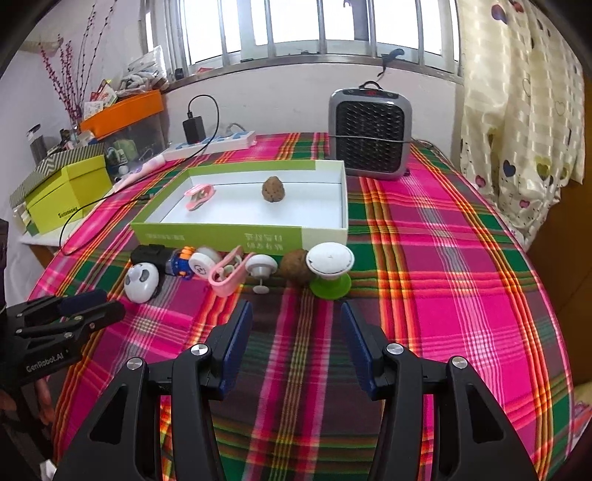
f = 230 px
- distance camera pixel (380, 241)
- The range from the camera to pixel (380, 241) is 8.4 in.
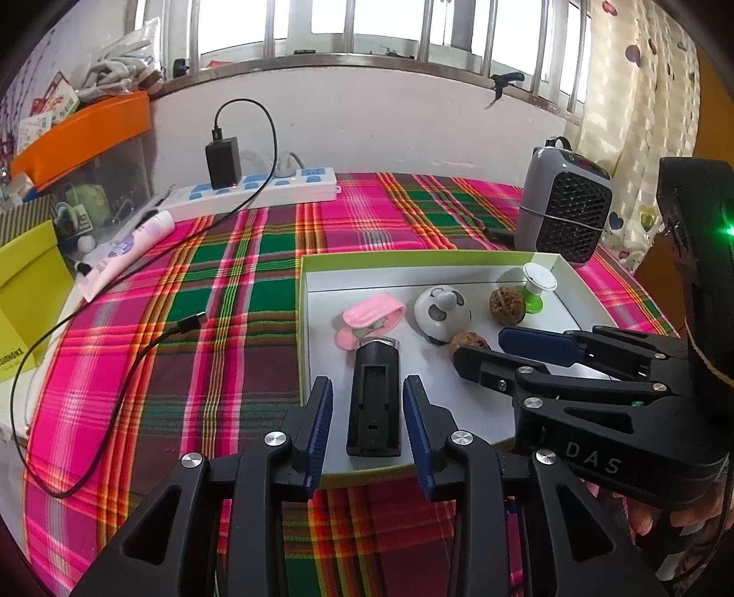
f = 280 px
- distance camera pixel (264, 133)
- The range from the camera to pixel (264, 133) is 15.9 in.
